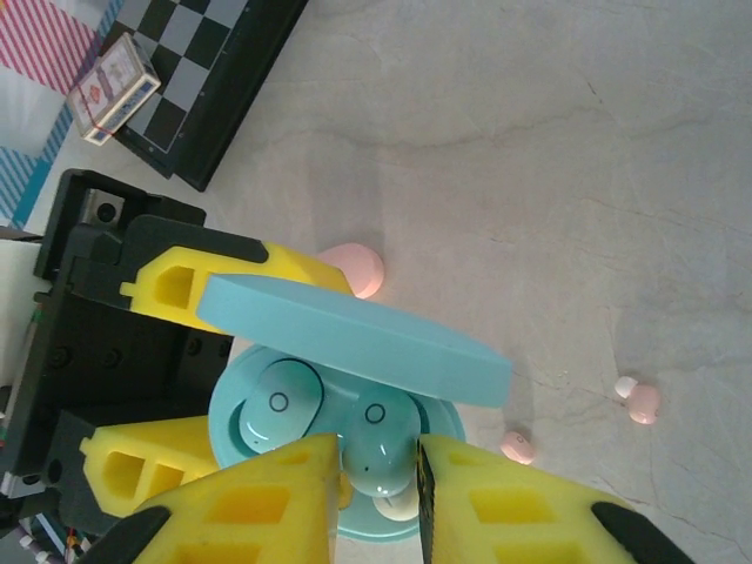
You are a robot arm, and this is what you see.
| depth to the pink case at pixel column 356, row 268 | 12.9 in |
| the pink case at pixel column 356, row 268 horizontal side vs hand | left |
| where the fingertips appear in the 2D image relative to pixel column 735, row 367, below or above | below |
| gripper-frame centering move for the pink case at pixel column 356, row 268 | 0.5 in to the left / 2.5 in down |
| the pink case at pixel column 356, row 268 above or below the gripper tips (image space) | above |
